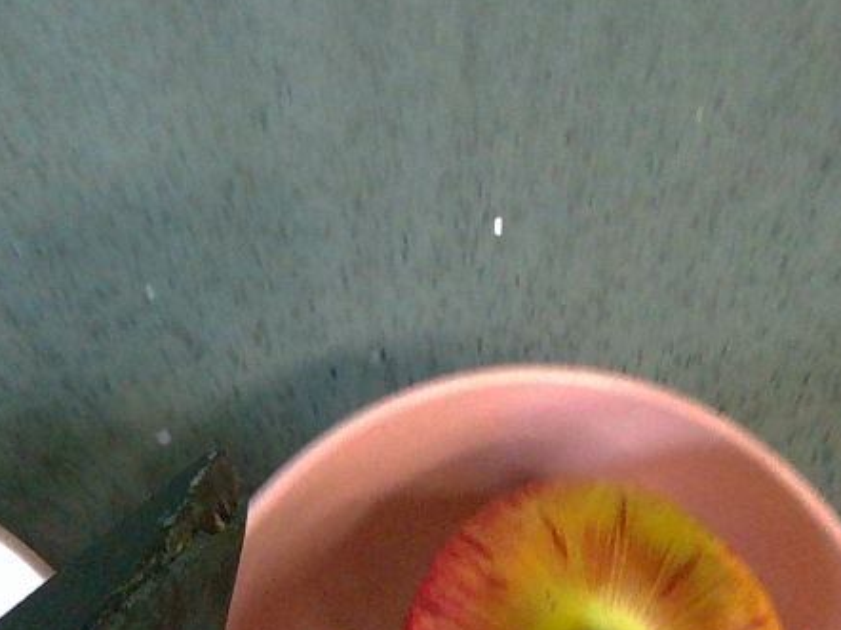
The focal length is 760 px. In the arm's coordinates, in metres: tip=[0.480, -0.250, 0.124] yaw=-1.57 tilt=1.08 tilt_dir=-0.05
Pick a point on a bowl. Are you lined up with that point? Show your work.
Bowl: at (345, 518)
Where the gripper would land if it went straight down: (502, 530)
Offset right in the picture ~ -0.028 m
Offset up in the picture ~ 0.008 m
Picture right, in the arm's axes = (cos(yaw), sin(yaw)) = (cos(-1.57), sin(-1.57)) = (0.001, -1.000)
Picture up, in the arm's axes = (-sin(yaw), cos(yaw)) = (1.000, 0.001)
Move = offset right * picture right + offset up * picture up = -0.028 * (0.001, -1.000) + 0.008 * (1.000, 0.001) = (0.008, 0.028) m
Goal = tip + move = (0.480, -0.250) + (0.008, 0.028) = (0.488, -0.222) m
Length of the move = sqrt(0.008**2 + 0.028**2) = 0.029 m
Lined up (within 0.02 m)? 0.029 >= 0.02, so no
